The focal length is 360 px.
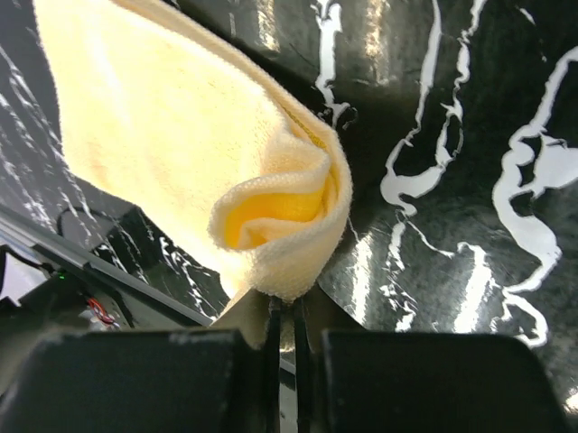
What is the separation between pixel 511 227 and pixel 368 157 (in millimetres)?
57

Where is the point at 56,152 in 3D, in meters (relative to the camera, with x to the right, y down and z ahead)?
(-0.200, -0.058, 0.296)

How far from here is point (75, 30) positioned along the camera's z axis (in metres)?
0.174

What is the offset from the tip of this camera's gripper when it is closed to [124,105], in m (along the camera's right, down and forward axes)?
(-0.086, -0.079, 0.034)

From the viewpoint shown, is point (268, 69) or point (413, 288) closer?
point (268, 69)

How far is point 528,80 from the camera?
0.319 feet

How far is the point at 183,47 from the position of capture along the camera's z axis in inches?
5.70

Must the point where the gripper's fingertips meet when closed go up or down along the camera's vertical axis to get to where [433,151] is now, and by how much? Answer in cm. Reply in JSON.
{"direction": "up", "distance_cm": 4.4}

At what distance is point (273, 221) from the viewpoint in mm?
113

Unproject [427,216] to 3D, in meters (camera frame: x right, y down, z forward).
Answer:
(0.053, -0.001, 0.139)

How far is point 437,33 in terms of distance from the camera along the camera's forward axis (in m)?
0.103

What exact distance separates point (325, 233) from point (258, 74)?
71 millimetres

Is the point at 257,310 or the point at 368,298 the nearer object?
the point at 257,310

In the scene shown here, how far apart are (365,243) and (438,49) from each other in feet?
0.284

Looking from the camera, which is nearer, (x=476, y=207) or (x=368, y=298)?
(x=476, y=207)

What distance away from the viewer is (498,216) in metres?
0.123

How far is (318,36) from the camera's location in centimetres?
12.2

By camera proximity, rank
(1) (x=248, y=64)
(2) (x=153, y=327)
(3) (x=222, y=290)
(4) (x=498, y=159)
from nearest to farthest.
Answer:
(4) (x=498, y=159) < (1) (x=248, y=64) < (3) (x=222, y=290) < (2) (x=153, y=327)

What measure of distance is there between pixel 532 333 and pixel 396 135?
0.099 meters

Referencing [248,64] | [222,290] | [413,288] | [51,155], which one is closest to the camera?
[248,64]

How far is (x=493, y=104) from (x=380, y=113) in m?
0.036

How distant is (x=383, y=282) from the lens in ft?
0.567

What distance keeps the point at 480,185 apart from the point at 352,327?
75 mm

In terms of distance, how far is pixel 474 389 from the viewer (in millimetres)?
31

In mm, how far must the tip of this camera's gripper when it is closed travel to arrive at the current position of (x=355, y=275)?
47

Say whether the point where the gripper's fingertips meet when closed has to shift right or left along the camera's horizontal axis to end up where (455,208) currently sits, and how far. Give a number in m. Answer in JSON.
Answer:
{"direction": "right", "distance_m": 0.062}

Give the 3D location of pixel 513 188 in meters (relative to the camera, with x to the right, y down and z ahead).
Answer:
(0.073, -0.011, 0.115)
